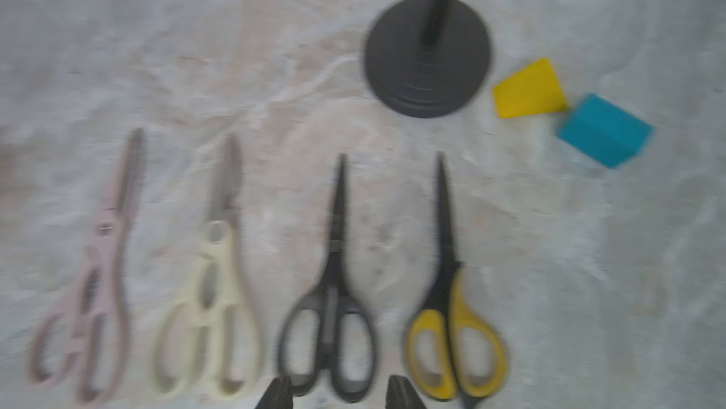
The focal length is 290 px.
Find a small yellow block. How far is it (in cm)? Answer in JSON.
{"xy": [528, 87], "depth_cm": 24.2}
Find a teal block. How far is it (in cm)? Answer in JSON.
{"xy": [606, 131], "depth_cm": 22.1}
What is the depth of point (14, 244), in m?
0.263
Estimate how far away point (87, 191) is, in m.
0.271
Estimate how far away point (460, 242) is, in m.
0.228
